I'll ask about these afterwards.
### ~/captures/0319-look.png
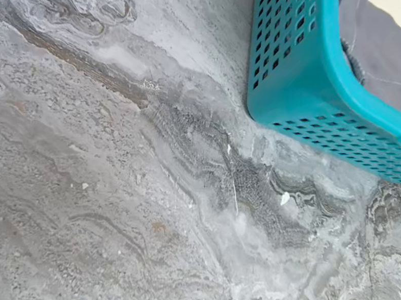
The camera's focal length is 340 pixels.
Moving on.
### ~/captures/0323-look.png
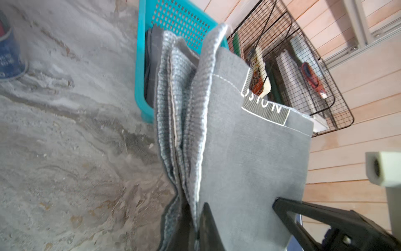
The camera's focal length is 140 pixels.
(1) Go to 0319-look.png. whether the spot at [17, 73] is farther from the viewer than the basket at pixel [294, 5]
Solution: No.
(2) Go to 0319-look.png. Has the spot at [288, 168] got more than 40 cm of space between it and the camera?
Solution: No.
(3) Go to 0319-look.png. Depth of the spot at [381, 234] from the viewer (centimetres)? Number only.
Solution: 32.4
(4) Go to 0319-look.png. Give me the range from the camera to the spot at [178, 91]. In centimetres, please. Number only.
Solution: 24.5
